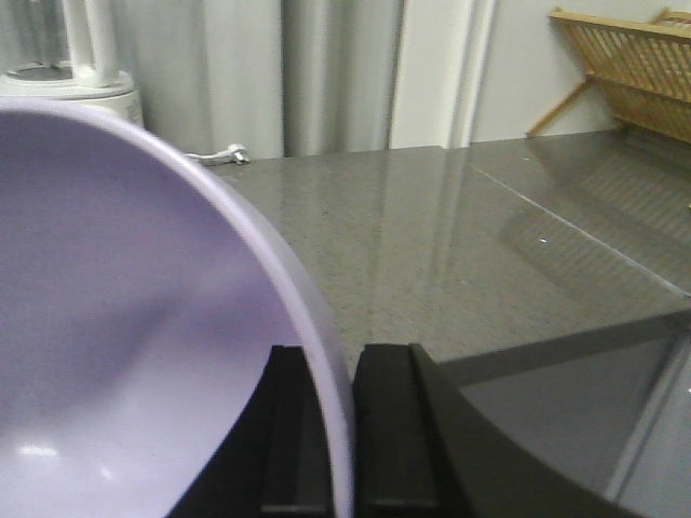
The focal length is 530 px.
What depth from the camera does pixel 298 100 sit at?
1.017 m

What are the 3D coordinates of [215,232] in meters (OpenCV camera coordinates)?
(-0.031, -0.002, 0.128)

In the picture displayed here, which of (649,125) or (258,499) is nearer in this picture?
(258,499)

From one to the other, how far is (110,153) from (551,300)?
60.9 centimetres

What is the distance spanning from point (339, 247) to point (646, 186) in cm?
60.1

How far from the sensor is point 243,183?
2.974ft

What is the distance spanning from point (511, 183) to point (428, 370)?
91.5 cm

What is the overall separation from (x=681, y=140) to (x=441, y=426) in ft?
4.151

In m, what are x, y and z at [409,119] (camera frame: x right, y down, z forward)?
(0.133, -0.250, 1.092)

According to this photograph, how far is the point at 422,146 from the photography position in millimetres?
1130

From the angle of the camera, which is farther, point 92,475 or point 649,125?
point 649,125

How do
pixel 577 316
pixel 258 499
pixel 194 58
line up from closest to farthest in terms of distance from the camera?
pixel 258 499 < pixel 577 316 < pixel 194 58

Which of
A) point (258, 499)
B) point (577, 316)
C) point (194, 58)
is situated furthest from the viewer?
point (194, 58)

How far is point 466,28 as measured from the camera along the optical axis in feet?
3.327

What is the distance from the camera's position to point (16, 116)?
10.4 centimetres

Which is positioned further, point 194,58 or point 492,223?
point 194,58

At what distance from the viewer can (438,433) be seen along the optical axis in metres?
0.078

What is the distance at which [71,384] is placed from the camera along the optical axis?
153 millimetres

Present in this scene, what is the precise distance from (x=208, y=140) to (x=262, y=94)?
5.17 inches

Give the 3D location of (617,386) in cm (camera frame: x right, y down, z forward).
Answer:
(34.1, 18.2, 67.4)

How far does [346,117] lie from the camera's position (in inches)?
42.44

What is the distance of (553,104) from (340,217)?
65.1 cm

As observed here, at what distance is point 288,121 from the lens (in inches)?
40.44
